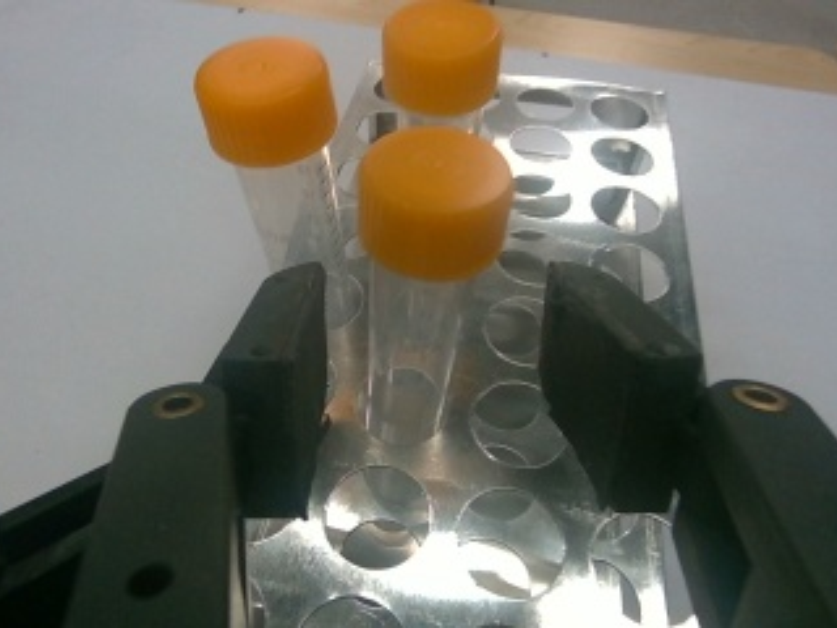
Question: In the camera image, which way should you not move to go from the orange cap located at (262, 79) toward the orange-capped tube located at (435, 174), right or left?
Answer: left

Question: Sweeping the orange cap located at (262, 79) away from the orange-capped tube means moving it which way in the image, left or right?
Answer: left

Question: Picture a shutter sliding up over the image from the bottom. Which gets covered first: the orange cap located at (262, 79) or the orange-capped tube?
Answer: the orange-capped tube

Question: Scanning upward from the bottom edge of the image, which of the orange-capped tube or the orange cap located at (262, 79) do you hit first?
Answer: the orange-capped tube

